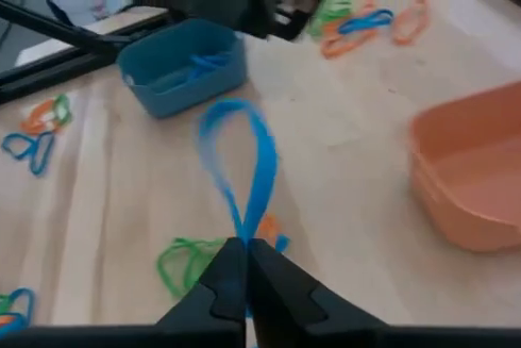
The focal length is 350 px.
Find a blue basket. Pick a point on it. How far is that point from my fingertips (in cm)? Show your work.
Where the fingertips would meet: at (250, 251), depth: about 10.9 cm
Blue basket: at (184, 65), depth: about 47.5 cm
Ahead = object depth - fingertip depth = 47.5 - 10.9 = 36.6 cm
Right of the fingertips: about -5.5 cm
Down from the fingertips: about -19.4 cm
Distance = sqrt(ahead^2 + right^2 + down^2) = sqrt(36.6^2 + (-5.5)^2 + (-19.4)^2) = 41.8 cm
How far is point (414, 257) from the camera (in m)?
0.250
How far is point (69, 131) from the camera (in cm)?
47.6
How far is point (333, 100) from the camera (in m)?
0.368
